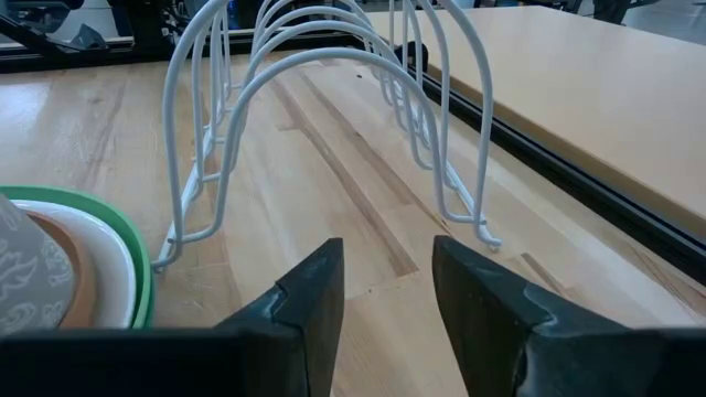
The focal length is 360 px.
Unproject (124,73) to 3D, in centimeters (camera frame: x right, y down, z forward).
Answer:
(-36.1, -19.7, 55.4)

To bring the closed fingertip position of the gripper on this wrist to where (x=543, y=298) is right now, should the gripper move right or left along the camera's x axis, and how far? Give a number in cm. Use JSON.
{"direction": "right", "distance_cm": 2.5}

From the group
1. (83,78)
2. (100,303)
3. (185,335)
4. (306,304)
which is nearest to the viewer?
(185,335)

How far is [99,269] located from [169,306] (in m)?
0.048

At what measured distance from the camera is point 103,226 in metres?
0.215

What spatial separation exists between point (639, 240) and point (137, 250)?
1.196 ft

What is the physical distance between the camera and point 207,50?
24.92 inches

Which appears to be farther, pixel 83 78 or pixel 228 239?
pixel 83 78

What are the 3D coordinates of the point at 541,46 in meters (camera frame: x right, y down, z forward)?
(0.409, -0.334, 0.775)

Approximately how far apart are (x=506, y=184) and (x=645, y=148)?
213 millimetres

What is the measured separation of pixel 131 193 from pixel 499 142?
1.251ft

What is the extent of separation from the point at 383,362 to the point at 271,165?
0.223 meters

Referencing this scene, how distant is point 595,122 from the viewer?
1.528 feet

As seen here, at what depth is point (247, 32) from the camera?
0.708 meters

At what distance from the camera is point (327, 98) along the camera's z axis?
495mm

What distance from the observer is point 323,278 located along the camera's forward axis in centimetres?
7.6

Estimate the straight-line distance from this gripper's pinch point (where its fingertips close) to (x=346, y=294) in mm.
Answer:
134

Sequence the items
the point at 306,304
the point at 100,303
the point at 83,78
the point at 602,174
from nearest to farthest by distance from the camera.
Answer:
1. the point at 306,304
2. the point at 100,303
3. the point at 602,174
4. the point at 83,78

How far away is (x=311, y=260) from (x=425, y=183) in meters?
0.266

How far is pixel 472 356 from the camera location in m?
0.078

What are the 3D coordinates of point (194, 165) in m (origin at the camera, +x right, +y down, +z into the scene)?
(-0.155, -0.032, 0.346)

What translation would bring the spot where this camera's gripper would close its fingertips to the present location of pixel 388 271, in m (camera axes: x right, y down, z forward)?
(0.014, 0.033, 0.142)

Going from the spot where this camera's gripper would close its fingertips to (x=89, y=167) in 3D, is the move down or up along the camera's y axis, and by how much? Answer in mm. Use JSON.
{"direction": "up", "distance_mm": 50}

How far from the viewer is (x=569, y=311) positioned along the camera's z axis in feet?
0.202

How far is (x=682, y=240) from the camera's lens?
268 mm

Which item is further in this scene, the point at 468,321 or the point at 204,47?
the point at 204,47

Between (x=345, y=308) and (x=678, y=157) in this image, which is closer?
(x=345, y=308)
